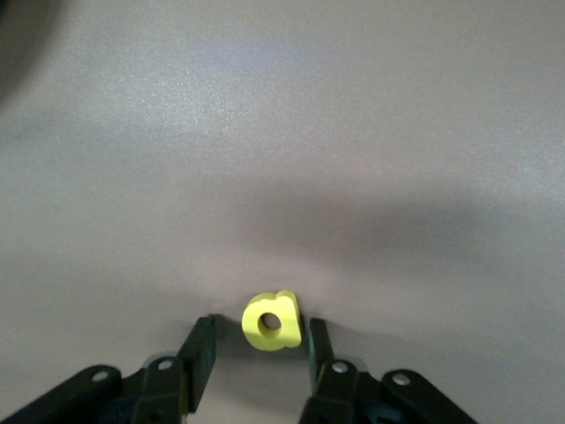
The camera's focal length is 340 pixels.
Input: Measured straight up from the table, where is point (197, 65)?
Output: about 0.0 cm
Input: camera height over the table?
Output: about 14.8 cm
